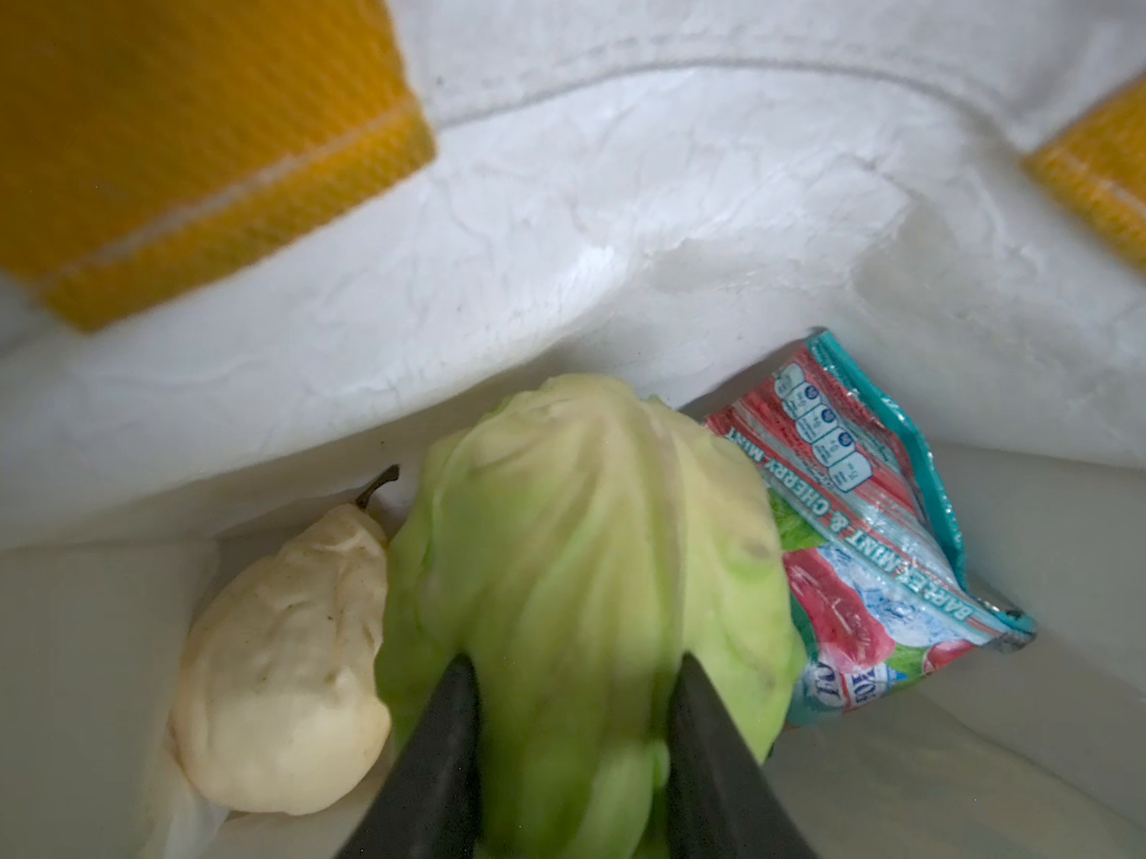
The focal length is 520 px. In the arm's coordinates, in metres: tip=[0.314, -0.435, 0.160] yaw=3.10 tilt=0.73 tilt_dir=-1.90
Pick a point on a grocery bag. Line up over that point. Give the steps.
Grocery bag: pixel (638, 249)
Where the gripper would land: (565, 695)
Gap right in the image ≈ 0.010 m
Gap up in the image ≈ 0.075 m
Image right, in the arm's axes = (cos(yaw), sin(yaw)) = (cos(3.10), sin(3.10)) = (-0.999, 0.042)
Image up, in the arm's axes = (-sin(yaw), cos(yaw)) = (-0.042, -0.999)
Move = gap right × image right + gap up × image up = 0.010 × (-0.999, 0.042) + 0.075 × (-0.042, -0.999) = (-0.013, -0.075) m
New position = tip + move = (0.314, -0.435) + (-0.013, -0.075) = (0.301, -0.510) m
Distance to move = √((-0.013)² + (-0.075)²) = 0.076 m
Lined up before moving (within 0.02 m)? 0.076 ≥ 0.02, so no
